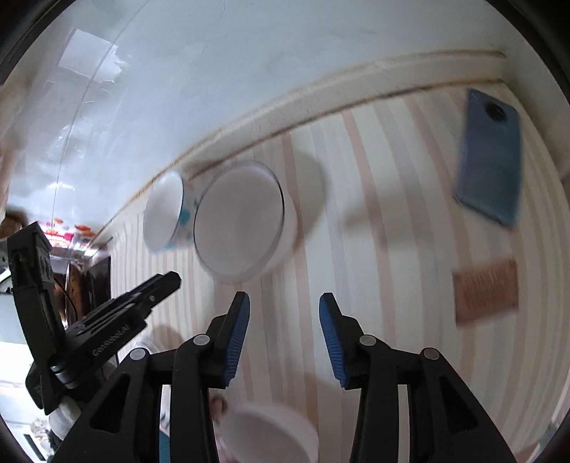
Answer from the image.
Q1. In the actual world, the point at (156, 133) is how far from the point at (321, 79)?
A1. 22.0 centimetres

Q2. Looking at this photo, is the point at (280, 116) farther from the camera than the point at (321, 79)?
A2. yes

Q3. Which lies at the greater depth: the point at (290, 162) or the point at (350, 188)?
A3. the point at (290, 162)

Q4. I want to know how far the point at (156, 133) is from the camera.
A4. 23.5 centimetres

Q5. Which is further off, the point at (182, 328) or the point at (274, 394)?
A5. the point at (182, 328)

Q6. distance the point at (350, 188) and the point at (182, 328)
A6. 32.2 centimetres

